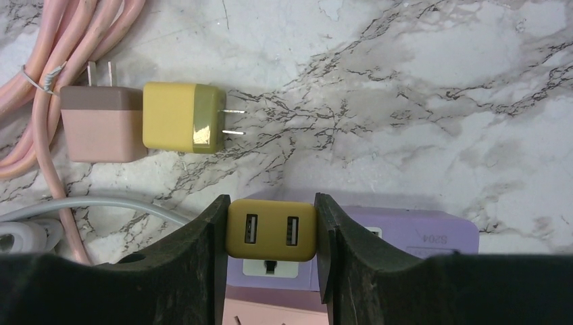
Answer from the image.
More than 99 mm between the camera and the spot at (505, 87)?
yep
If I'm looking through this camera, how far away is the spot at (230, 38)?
191 mm
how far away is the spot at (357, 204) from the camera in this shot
207 mm
